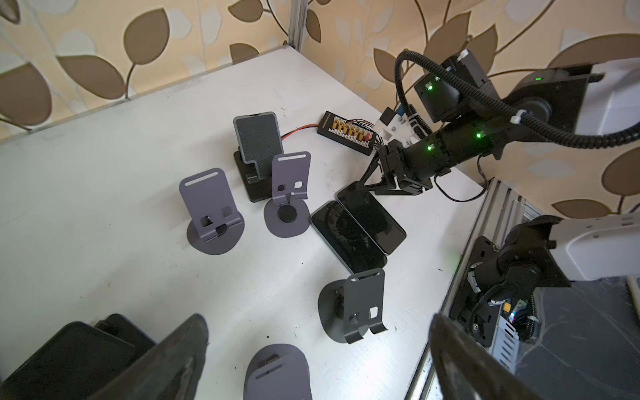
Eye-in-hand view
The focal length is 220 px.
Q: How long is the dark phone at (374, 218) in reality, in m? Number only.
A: 0.146
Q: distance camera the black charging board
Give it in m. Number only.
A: 0.536
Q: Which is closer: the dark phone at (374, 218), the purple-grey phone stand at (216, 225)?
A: purple-grey phone stand
